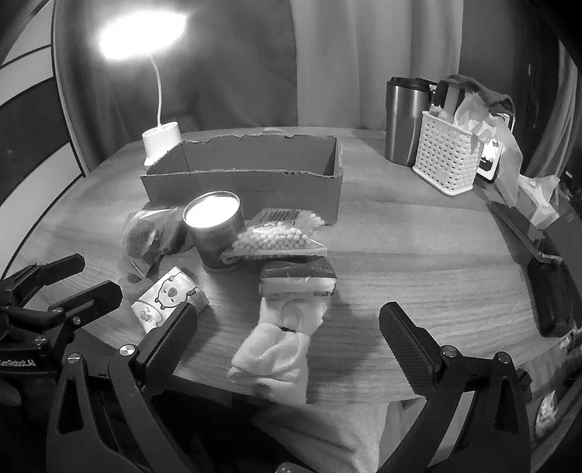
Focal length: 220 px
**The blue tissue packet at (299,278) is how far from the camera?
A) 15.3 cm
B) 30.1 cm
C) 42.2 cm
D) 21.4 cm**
A) 15.3 cm

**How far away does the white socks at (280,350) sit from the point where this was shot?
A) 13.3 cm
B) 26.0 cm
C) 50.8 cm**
A) 13.3 cm

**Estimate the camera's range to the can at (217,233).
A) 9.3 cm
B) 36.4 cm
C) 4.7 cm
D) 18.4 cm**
D) 18.4 cm

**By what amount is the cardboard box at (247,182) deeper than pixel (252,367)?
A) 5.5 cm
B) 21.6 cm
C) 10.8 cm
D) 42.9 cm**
C) 10.8 cm

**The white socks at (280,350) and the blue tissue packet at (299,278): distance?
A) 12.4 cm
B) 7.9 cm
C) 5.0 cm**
C) 5.0 cm

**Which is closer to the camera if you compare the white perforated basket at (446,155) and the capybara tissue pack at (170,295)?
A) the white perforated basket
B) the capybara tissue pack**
B) the capybara tissue pack

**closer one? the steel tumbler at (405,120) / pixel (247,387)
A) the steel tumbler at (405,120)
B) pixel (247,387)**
B) pixel (247,387)

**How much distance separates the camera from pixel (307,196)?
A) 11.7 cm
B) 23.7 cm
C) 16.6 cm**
B) 23.7 cm

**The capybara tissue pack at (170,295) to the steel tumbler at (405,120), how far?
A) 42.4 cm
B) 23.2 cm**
A) 42.4 cm

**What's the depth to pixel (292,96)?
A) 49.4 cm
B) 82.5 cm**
A) 49.4 cm

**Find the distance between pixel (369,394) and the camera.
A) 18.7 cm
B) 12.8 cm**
B) 12.8 cm

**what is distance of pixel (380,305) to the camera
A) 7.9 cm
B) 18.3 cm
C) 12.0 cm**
B) 18.3 cm

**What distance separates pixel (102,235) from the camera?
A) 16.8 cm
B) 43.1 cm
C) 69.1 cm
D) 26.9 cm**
D) 26.9 cm

